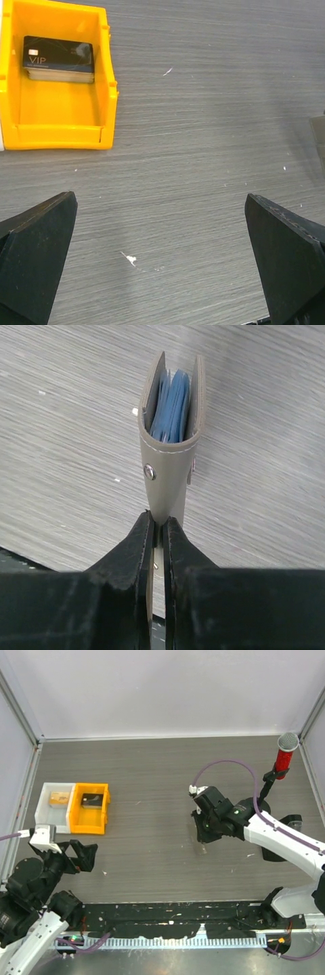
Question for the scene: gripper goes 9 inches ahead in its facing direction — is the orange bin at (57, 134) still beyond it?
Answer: no
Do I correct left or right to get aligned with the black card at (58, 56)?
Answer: left
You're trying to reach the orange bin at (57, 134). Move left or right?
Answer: left
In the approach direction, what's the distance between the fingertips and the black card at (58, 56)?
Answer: approximately 11.0 inches
